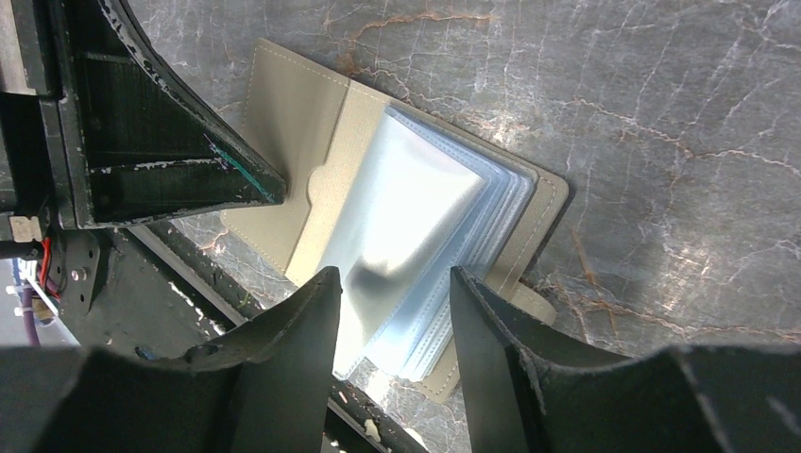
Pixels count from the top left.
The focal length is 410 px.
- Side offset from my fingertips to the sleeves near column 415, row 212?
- Laterally, the sleeves near column 415, row 212 lies away from the gripper tips by 0.8 centimeters right.
